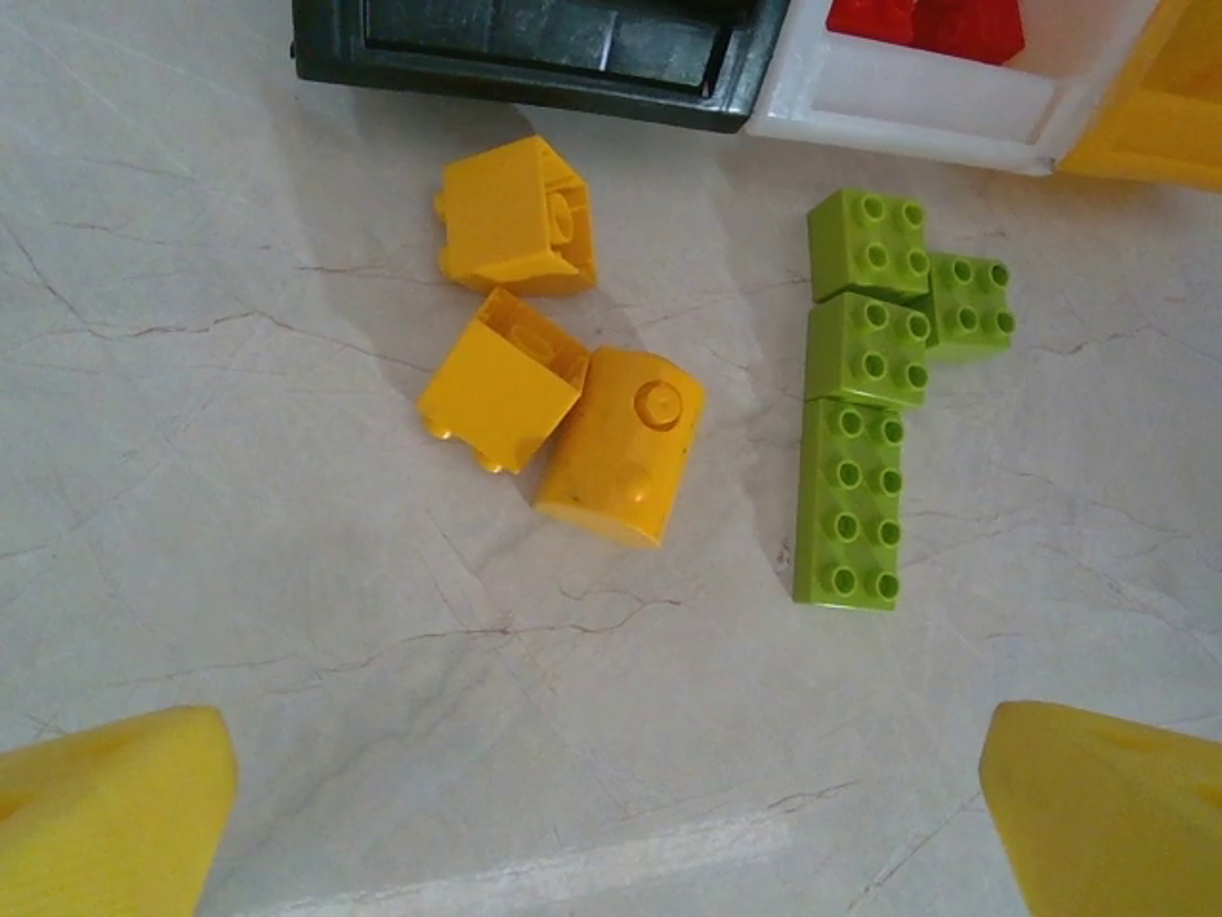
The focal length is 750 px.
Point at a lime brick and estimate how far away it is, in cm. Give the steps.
Location: (867, 237)
Edge pixels: (810, 246), (925, 246)
Size in pixels = 925 − 810 = 115 px
Actual size ≈ 3.7 cm
Distance from the camera = focal length × actual size / size in pixels = 750 × 3.7 / 115 = 24.1 cm
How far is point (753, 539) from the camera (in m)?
0.228
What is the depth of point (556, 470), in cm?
19.4
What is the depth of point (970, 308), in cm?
24.0
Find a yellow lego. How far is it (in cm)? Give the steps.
Location: (510, 377)
Edge pixels: (452, 351), (559, 422)
Size in pixels = √((559 − 452)² + (422 − 351)²) = 128 px
Actual size ≈ 3.1 cm
Distance from the camera = focal length × actual size / size in pixels = 750 × 3.1 / 128 = 18.2 cm
